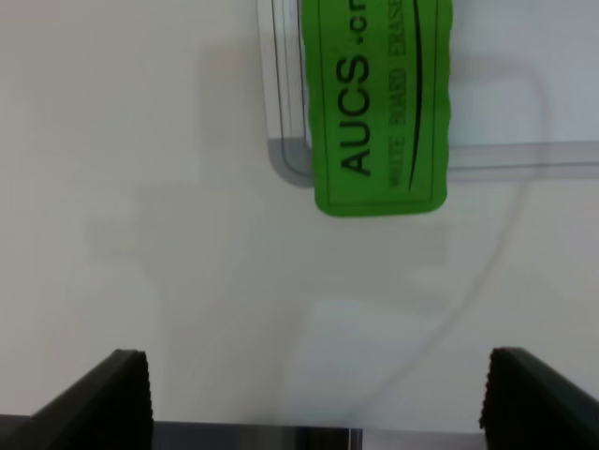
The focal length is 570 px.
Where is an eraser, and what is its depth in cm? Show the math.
Pixel: (379, 103)
Opposite edges: (309, 108), (450, 108)
Size in the image = 450 − 309 = 141 px
Actual size ≈ 5.6 cm
Distance from the camera = focal length × actual size / size in the image = 570 × 5.6 / 141 = 22.6 cm
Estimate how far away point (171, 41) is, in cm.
24.9
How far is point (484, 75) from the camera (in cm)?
24.7
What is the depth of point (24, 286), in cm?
31.3
